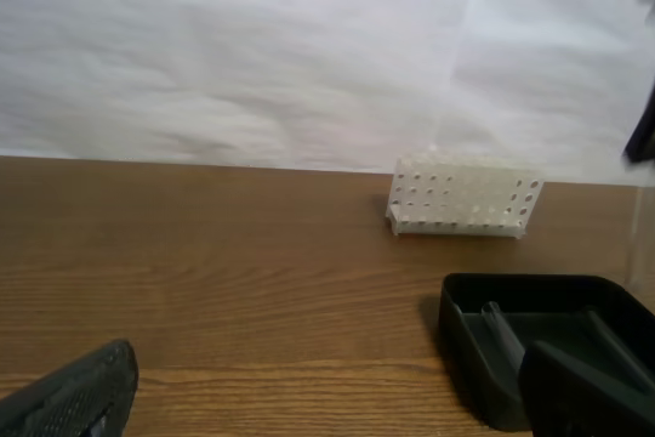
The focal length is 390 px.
The lateral offset of the rack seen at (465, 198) from the gripper fingertips is 0.162 m right.
The along-axis distance from the fingertips to the rack works out to 0.382 m.
